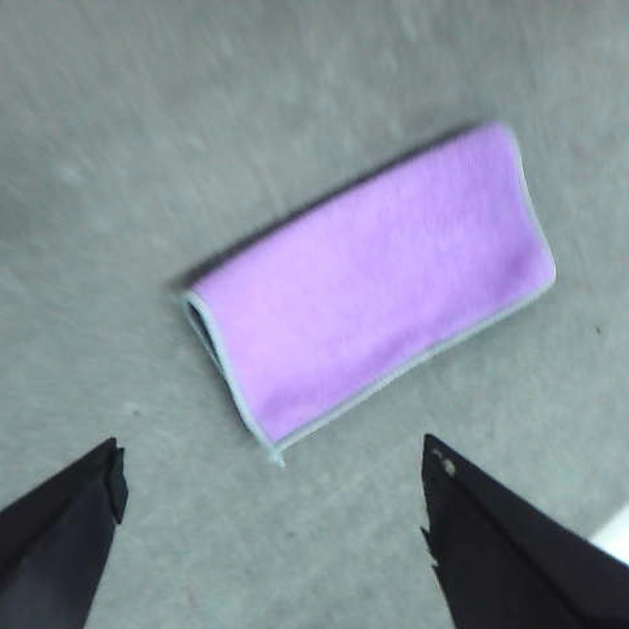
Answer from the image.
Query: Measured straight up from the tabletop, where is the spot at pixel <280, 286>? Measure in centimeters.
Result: 1.5 cm
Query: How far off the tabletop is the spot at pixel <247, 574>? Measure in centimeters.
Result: 0.0 cm
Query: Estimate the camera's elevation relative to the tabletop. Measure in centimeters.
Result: 34.8 cm
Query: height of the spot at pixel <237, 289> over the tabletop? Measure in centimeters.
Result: 2.0 cm
